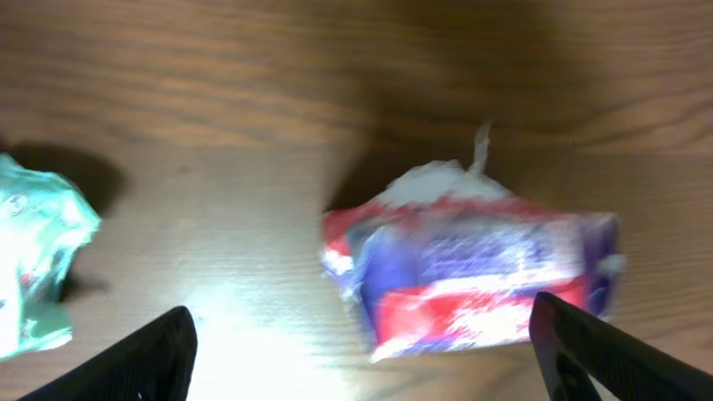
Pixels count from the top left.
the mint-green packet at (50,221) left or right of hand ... left
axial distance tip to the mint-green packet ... 10.6 cm
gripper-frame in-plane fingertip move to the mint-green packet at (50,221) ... left by 17.2 cm, down by 2.4 cm
